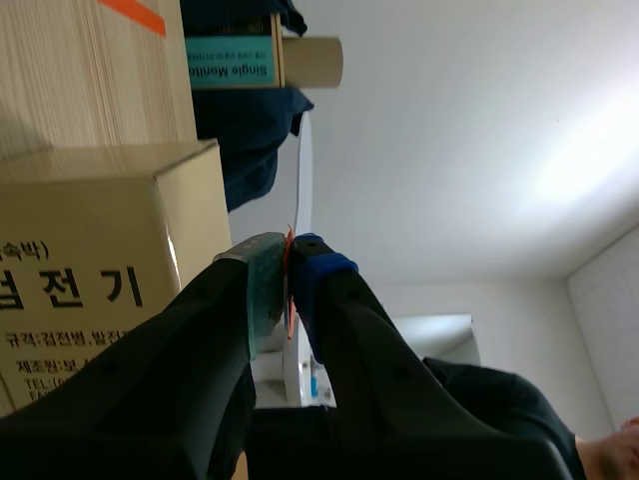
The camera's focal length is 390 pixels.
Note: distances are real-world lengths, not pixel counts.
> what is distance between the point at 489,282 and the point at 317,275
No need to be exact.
~255 centimetres.
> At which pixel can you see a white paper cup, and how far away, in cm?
I don't see the white paper cup anywhere in the frame.
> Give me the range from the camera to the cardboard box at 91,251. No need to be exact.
~17 centimetres.
